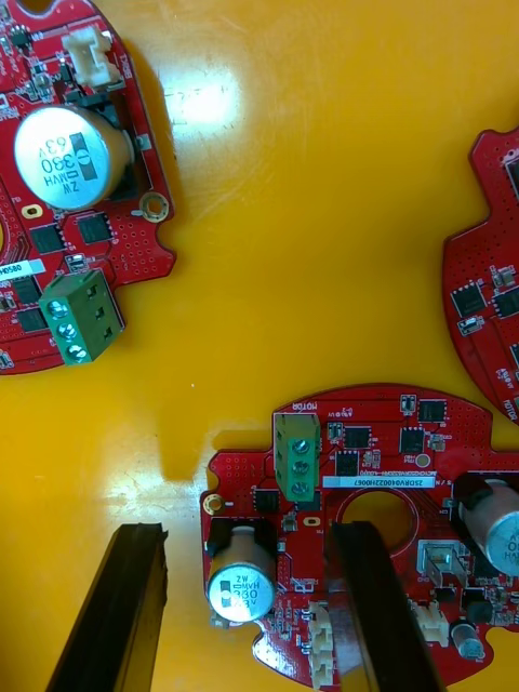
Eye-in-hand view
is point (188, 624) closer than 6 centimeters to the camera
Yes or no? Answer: no
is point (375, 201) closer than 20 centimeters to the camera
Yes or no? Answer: yes
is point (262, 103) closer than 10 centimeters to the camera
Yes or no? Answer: yes
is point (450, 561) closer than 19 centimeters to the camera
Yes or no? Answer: yes
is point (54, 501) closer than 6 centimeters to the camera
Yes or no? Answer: no
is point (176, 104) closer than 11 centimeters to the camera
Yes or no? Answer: yes
